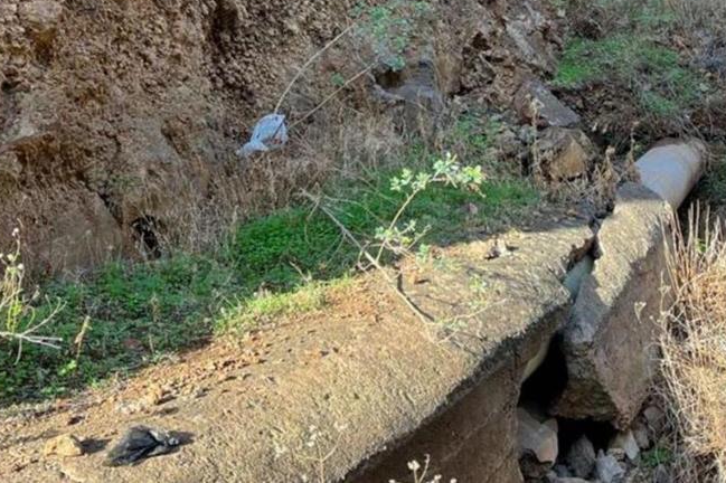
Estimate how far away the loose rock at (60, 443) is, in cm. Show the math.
Edges: (43, 448), (83, 448)
Actual size ≈ 10.2 cm
Size in pixels = 83 − 43 = 40 px
Focal length ≈ 830 px
Depth = focal length × actual size / size in pixels = 830 × 10.2 / 40 = 211.7 cm
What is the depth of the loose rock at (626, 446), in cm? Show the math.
Edges: (608, 448), (640, 449)
Actual size ≈ 14.1 cm
Size in pixels = √((640 − 608)² + (449 − 448)²) = 32 px
Depth = focal length × actual size / size in pixels = 830 × 14.1 / 32 = 365.7 cm
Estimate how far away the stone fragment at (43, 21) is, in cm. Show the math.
Edges: (17, 12), (63, 12)
Actual size ≈ 18.8 cm
Size in pixels = 63 − 17 = 46 px
Depth = focal length × actual size / size in pixels = 830 × 18.8 / 46 = 339.2 cm
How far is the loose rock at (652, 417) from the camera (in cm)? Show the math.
Edges: (655, 405), (655, 433)
Actual size ≈ 12.5 cm
Size in pixels = 433 − 405 = 28 px
Depth = focal length × actual size / size in pixels = 830 × 12.5 / 28 = 370.5 cm
